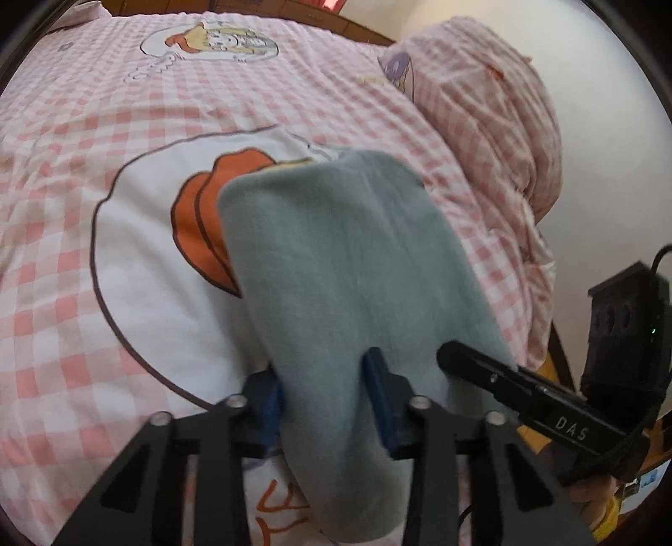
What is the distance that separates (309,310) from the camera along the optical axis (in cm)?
10.7

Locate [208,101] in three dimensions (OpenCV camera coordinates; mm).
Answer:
(-134, -214, 218)

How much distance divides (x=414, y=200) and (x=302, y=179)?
98 millimetres

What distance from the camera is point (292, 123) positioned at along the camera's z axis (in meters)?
0.260

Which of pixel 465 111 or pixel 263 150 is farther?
pixel 465 111

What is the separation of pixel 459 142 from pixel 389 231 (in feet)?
1.167

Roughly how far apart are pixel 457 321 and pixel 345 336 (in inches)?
3.44

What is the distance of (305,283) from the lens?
110mm

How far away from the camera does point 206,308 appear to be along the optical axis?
11.5cm

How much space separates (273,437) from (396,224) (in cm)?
14.1

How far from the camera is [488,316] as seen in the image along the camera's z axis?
0.153m

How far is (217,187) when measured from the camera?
0.158m

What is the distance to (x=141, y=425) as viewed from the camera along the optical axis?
3.07 inches

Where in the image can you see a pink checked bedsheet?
(63, 177)

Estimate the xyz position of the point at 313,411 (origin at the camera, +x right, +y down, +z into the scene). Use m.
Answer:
(-0.005, 0.049, 0.092)

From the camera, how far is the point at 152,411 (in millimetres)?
83

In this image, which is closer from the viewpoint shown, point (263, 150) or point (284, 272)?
point (284, 272)

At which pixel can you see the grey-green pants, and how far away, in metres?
(349, 269), 0.127 metres
